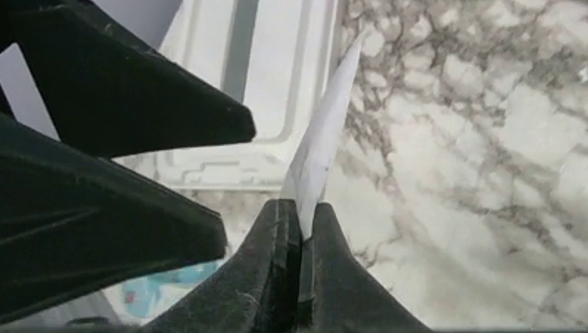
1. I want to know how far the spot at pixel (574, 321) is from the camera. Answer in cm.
Roughly 34.5 cm from the viewpoint.
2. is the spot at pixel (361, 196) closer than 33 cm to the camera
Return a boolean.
False
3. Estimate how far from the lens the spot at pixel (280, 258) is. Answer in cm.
The camera is 10.7 cm from the spot at pixel (280, 258).
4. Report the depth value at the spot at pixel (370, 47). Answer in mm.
About 494 mm.
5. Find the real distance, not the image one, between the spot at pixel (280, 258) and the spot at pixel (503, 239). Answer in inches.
~12.1 in
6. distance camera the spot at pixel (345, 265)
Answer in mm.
Approximately 101 mm.
